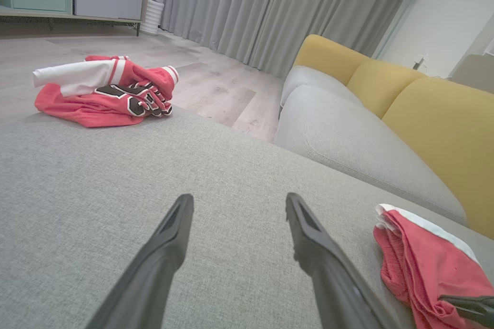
I'm curious how wide the garment located at (101, 92) is. (in inches)
3.9 inches

what is distance of the cushion located at (330, 130) to the camera
(in inches)
29.3 inches

